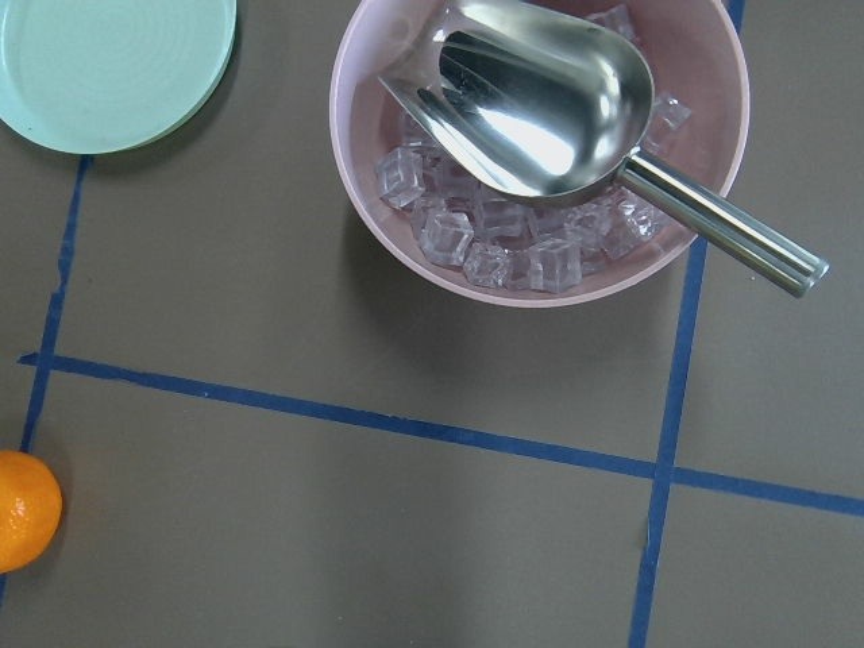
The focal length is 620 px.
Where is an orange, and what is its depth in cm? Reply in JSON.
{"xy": [31, 500], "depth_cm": 37.0}
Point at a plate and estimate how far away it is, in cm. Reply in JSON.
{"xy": [100, 74], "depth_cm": 41.8}
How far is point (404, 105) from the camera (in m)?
0.32
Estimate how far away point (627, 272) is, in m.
0.30
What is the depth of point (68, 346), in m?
0.41
